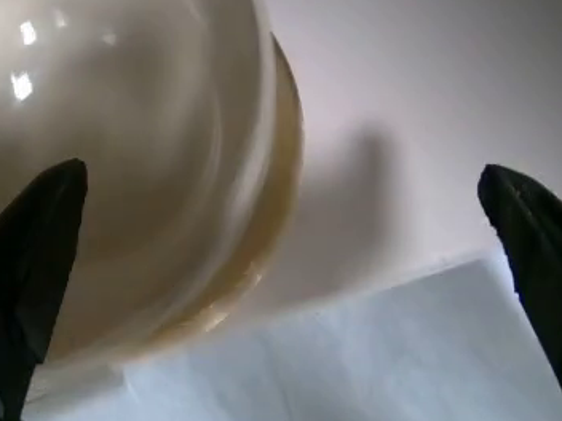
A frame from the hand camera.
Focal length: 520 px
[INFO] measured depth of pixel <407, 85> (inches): 19.6
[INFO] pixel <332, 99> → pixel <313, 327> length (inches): 10.3
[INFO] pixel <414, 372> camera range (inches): 23.1
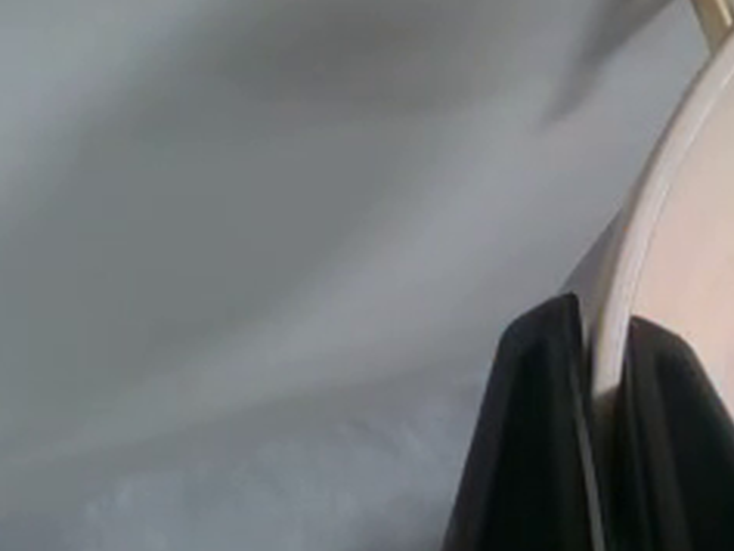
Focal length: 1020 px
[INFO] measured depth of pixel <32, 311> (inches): 13.9
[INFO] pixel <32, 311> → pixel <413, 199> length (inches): 5.2
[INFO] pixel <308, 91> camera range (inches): 10.3
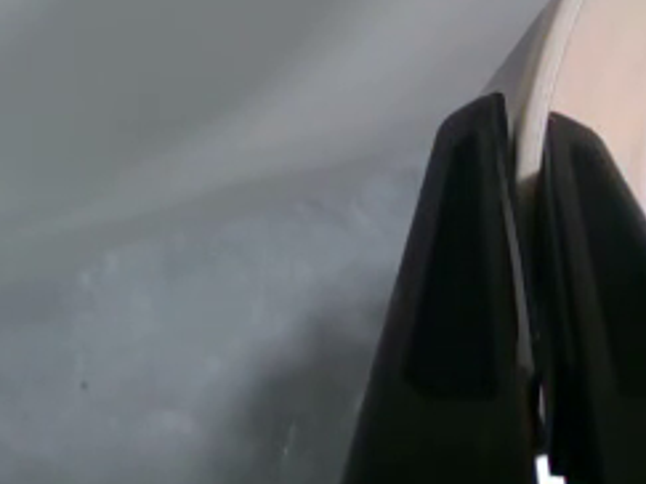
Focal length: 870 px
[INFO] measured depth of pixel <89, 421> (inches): 31.4
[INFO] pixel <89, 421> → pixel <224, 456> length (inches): 4.7
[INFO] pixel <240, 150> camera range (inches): 20.1
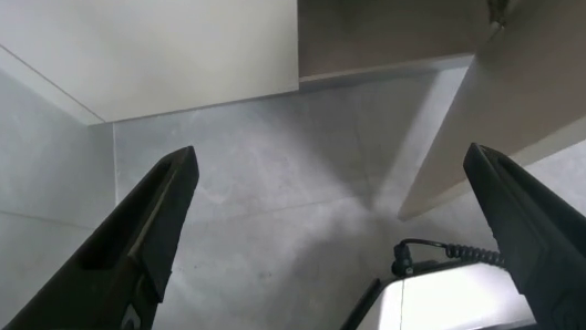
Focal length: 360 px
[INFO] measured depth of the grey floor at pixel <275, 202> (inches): 32.7
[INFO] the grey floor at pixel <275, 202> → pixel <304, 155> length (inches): 5.1
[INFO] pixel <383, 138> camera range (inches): 34.0
